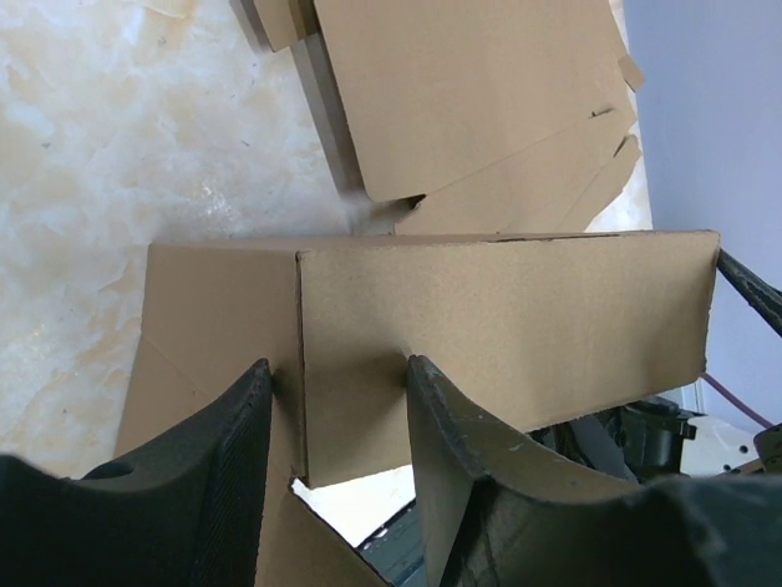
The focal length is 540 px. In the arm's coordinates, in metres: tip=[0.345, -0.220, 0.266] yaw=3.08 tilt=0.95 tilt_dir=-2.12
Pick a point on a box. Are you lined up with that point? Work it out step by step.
Box: at (557, 320)
Spot straight below the gripper: (343, 369)
Gap right in the image ≈ 0.081 m
Gap up in the image ≈ 0.010 m
Image right, in the arm's axes = (cos(yaw), sin(yaw)) = (cos(3.08), sin(3.08)) = (-0.998, 0.062)
Image up, in the arm's axes = (-sin(yaw), cos(yaw)) = (-0.062, -0.998)
Move = gap right × image right + gap up × image up = 0.081 × (-0.998, 0.062) + 0.010 × (-0.062, -0.998) = (-0.081, -0.005) m
Target = tip + move = (0.345, -0.220) + (-0.081, -0.005) = (0.264, -0.225) m
Distance to move = √((-0.081)² + (-0.005)²) = 0.081 m
Lined up (within 0.02 m)? 0.081 ≥ 0.02, so no
